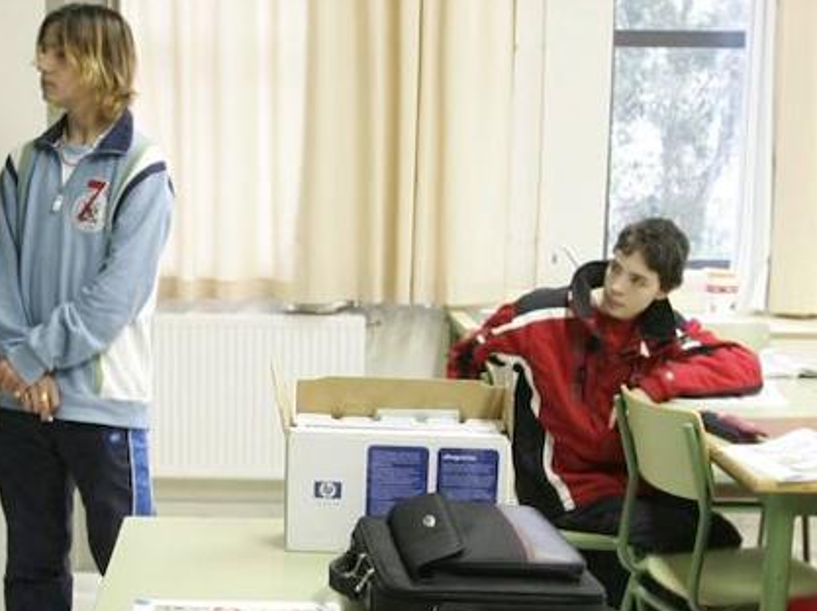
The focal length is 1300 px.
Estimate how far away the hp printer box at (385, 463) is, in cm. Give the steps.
Endpoints: (284, 469), (513, 469)
Actual size ≈ 34.2 cm
Apparent size = 513 − 284 = 229 px
Distance from the camera = focal length × actual size / apparent size = 1300 × 34.2 / 229 = 194.1 cm
